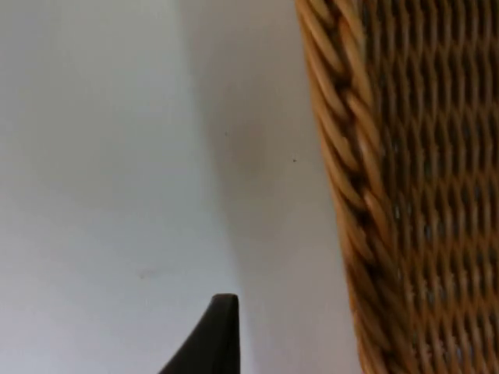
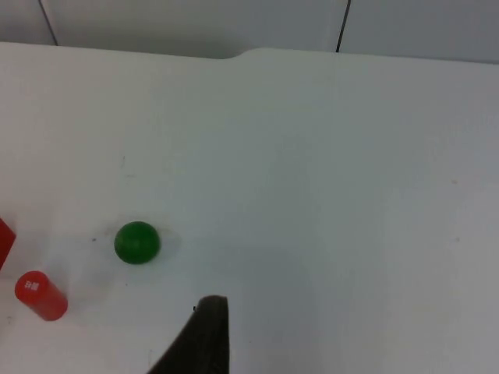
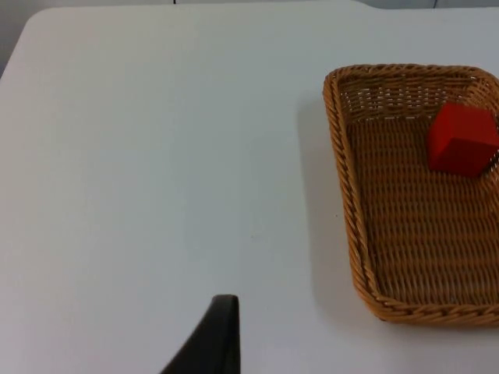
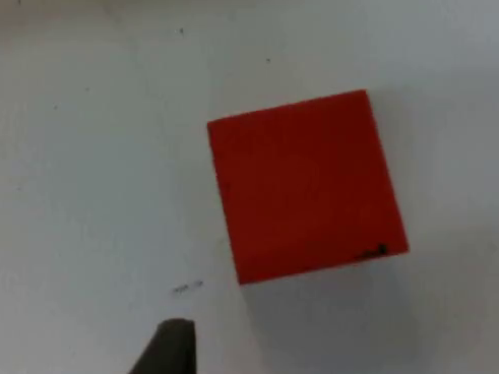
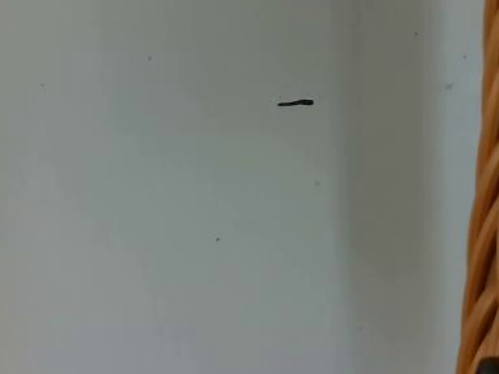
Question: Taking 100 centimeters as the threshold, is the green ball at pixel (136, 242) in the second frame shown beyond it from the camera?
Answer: Nope

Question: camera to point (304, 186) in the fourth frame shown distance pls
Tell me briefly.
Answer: It's 17.6 centimeters away.

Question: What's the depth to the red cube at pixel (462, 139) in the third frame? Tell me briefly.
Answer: Roughly 44.8 centimeters.

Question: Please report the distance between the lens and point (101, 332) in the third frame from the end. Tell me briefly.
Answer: The depth is 40.2 centimeters.

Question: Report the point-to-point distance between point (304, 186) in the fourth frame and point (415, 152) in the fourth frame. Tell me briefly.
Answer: It comes to 7.5 centimeters.

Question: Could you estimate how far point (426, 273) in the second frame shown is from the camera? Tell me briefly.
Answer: About 49.3 centimeters from the camera.

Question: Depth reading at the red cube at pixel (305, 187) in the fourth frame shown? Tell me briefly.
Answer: I'd estimate 17.5 centimeters.

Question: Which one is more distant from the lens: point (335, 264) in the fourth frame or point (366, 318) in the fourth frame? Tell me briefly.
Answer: The farther one is point (366, 318) in the fourth frame.

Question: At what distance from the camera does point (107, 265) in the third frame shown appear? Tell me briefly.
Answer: Close to 44.0 centimeters.

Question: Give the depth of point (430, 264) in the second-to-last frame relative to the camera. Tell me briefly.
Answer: Point (430, 264) in the second-to-last frame sits about 22.7 centimeters away.

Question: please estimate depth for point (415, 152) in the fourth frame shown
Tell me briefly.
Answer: That's 23.3 centimeters.

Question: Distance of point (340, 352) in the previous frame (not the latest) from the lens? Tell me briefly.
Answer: Depth: 22.0 centimeters.

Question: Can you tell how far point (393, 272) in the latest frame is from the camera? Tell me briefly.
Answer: About 32.4 centimeters.

